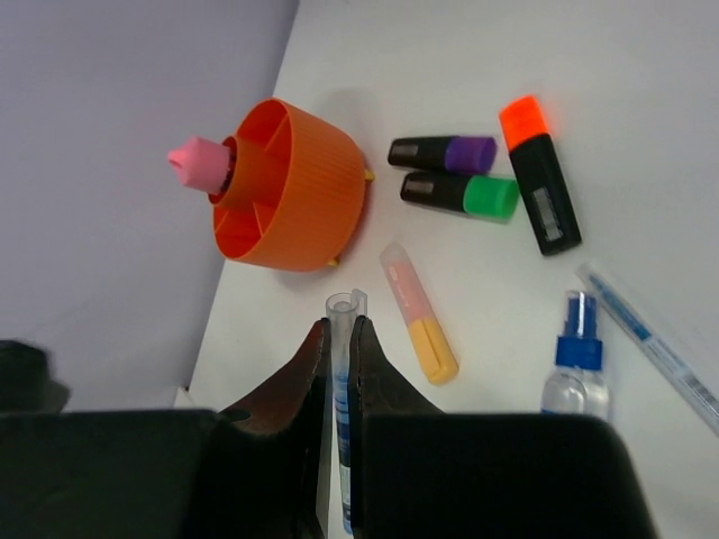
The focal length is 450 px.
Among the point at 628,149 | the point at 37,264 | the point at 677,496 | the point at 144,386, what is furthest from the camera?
the point at 144,386

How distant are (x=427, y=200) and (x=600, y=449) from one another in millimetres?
312

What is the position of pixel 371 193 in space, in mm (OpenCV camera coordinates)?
(9, -72, 408)

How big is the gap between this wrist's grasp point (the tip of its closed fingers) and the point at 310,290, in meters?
0.310

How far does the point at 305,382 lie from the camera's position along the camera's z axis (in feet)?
0.301

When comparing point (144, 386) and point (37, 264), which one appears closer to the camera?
point (37, 264)

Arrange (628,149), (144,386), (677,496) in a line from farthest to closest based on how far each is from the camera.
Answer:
1. (144,386)
2. (628,149)
3. (677,496)

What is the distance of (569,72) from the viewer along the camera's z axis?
277 mm

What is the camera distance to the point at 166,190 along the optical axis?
586 mm

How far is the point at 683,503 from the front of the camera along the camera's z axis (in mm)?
197

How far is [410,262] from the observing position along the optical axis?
352 mm

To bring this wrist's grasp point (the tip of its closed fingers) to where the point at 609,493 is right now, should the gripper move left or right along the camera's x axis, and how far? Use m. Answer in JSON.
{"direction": "right", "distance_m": 0.022}

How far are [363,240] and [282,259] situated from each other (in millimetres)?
75

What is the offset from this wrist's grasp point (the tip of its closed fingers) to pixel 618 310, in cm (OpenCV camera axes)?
(13.8, 0.0, 7.9)

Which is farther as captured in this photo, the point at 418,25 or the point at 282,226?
the point at 418,25

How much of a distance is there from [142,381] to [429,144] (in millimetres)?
542

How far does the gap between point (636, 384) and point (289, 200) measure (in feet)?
0.829

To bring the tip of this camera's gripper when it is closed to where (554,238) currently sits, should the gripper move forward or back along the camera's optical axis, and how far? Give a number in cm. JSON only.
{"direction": "forward", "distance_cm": 10.4}

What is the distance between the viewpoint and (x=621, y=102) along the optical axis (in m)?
0.249

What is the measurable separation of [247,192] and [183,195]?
0.924 feet

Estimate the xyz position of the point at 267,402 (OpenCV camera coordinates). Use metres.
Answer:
(-0.017, 0.024, 0.082)

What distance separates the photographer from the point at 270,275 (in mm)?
526

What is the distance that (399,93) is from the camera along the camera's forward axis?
40.2 cm

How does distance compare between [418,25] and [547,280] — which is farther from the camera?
[418,25]

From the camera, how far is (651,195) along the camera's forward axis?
229mm

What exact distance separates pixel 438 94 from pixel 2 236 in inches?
19.72

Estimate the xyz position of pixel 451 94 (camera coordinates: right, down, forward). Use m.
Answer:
(0.072, -0.142, 0.353)
